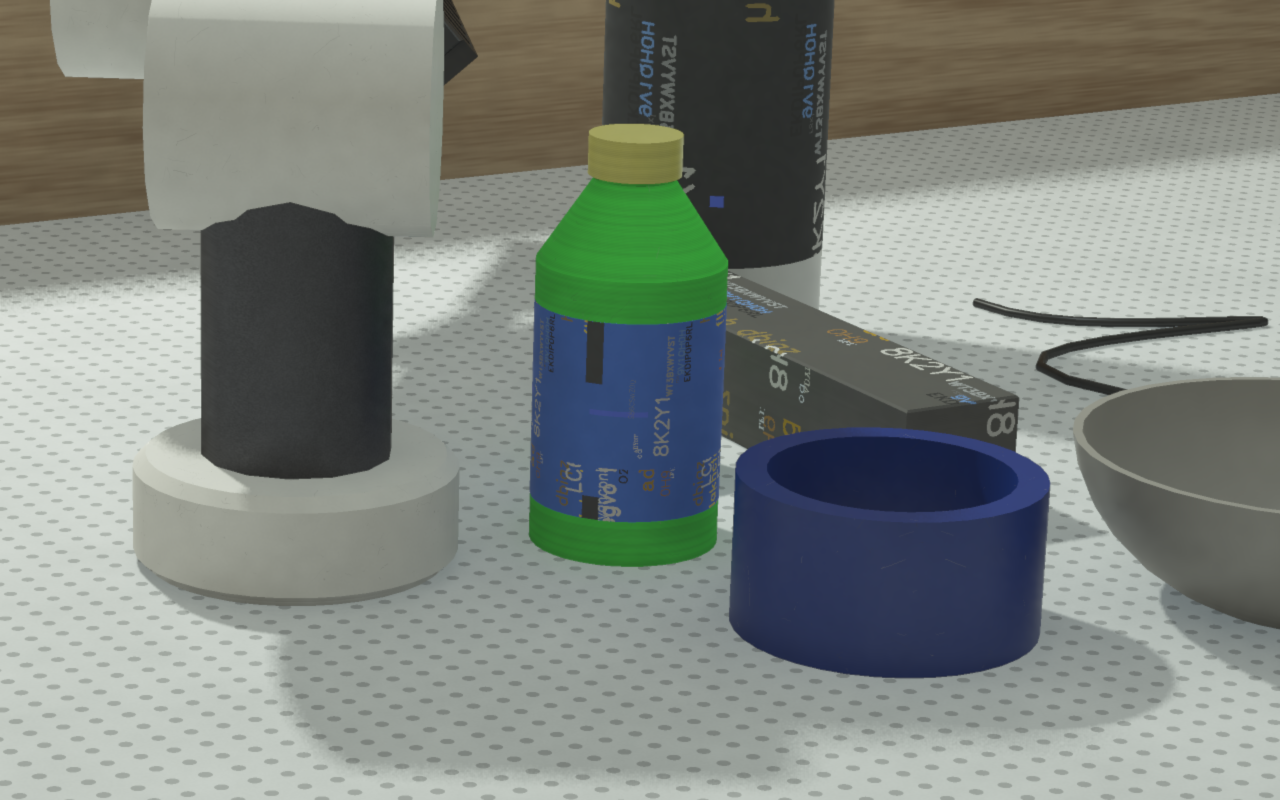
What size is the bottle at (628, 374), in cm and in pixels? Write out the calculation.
Physical size ≈ 14.0 cm
Edge pixels: (622, 566), (636, 124)
Size in the image = √((636 - 622)² + (566 - 124)²) = 442 px
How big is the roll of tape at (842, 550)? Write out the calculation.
Physical size ≈ 9.3 cm
Edge pixels: (732, 546), (1044, 559)
Size in the image = √((1044 - 732)² + (559 - 546)²) = 312 px
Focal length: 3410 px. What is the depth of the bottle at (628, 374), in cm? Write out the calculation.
Distance from the camera = focal length · physical size / size in the image = 3410 · 14.0 / 442 = 108.0 cm
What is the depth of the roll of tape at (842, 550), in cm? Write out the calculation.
Distance from the camera = focal length · physical size / size in the image = 3410 · 9.3 / 312 = 101.6 cm
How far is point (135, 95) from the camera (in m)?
1.516
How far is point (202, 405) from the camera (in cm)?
106.0
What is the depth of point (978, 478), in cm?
105.4
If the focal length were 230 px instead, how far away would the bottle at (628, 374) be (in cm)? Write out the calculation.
Distance from the camera = focal length · physical size / size in the image = 230 · 14.0 / 442 = 7.3 cm
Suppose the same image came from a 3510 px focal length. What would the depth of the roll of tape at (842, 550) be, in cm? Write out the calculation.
Distance from the camera = focal length · physical size / size in the image = 3510 · 9.3 / 312 = 104.6 cm
